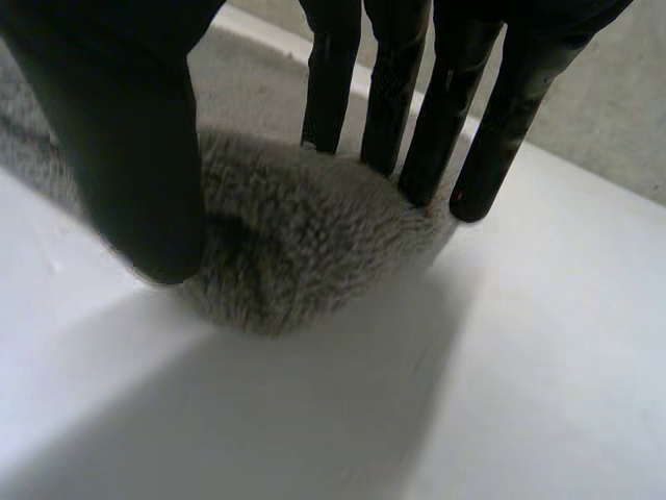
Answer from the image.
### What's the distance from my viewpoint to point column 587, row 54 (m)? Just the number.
0.533

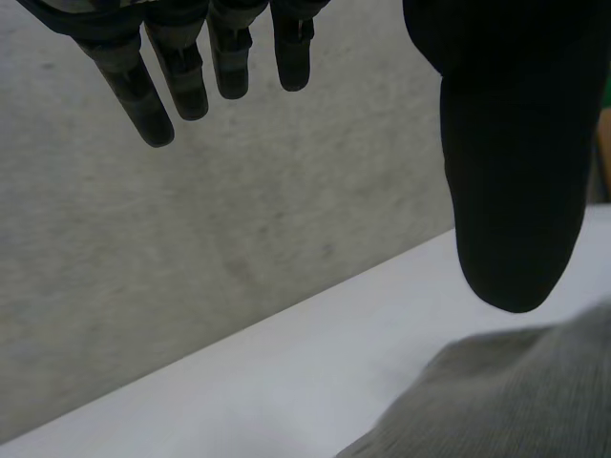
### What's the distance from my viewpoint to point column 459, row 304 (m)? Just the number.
0.490

